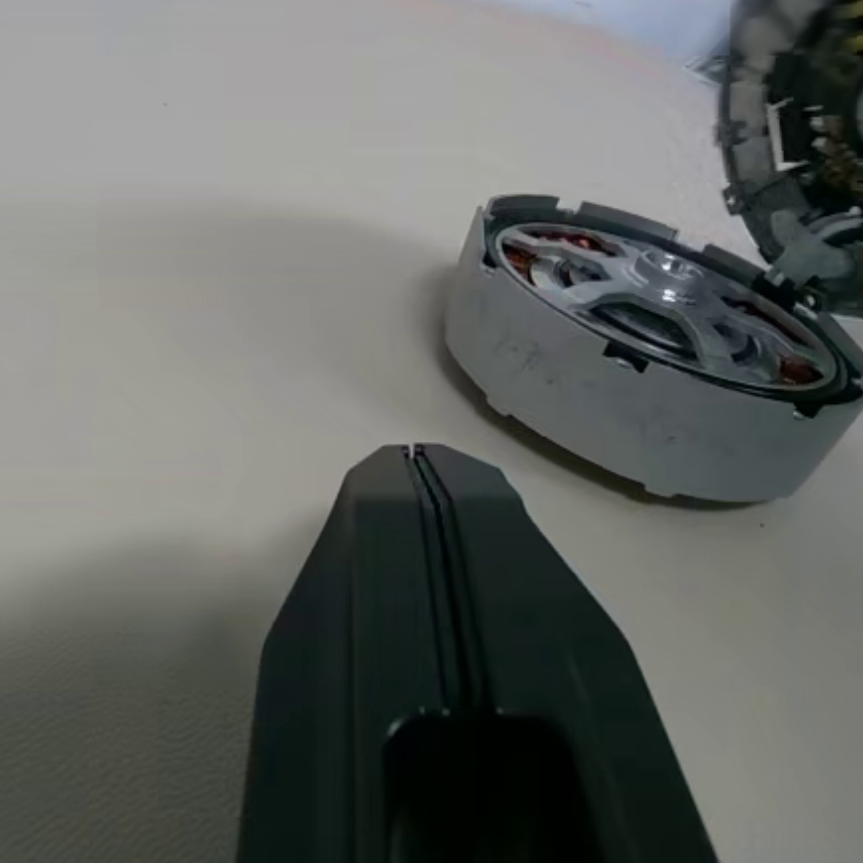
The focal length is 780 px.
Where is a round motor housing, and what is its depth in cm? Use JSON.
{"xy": [651, 354], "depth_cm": 14.9}
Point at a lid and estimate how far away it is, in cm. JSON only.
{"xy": [850, 135], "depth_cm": 15.6}
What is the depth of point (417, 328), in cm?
20.1
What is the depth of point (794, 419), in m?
0.152
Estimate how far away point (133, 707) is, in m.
0.100
